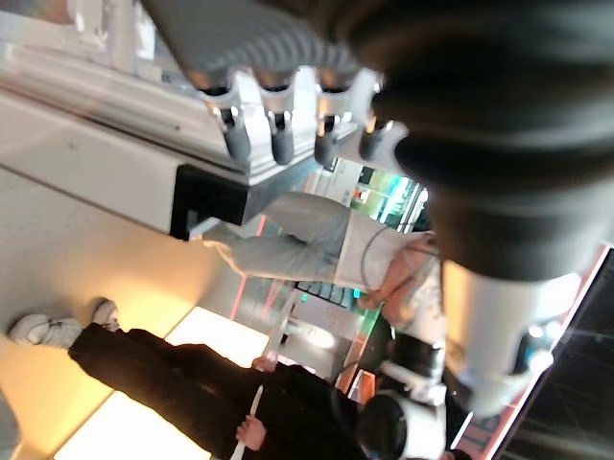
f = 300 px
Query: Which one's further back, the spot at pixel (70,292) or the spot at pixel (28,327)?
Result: spot at pixel (70,292)
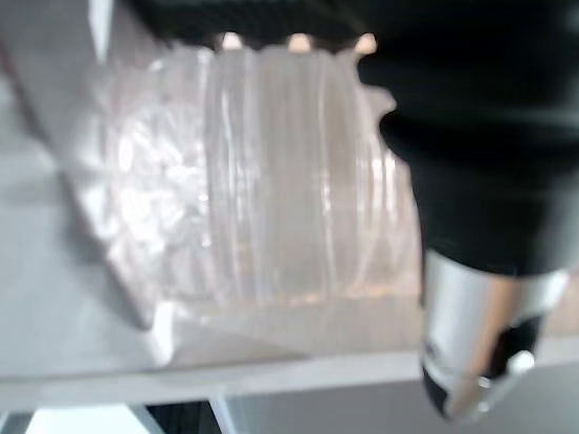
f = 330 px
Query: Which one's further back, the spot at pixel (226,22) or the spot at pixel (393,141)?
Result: spot at pixel (226,22)
